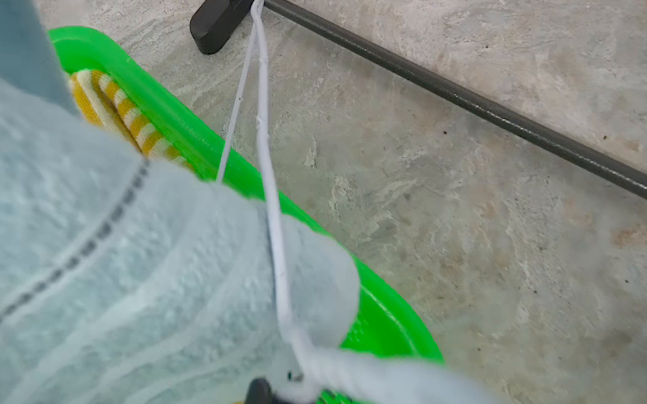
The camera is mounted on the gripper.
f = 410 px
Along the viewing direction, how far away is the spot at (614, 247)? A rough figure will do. Around 29 centimetres
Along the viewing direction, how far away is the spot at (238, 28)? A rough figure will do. Around 38 centimetres
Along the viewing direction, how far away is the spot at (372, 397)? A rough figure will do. Around 9 centimetres
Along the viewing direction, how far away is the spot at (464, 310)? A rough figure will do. Around 29 centimetres
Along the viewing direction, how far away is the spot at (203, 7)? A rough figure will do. Around 36 centimetres
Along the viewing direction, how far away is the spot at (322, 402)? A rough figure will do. Around 28 centimetres
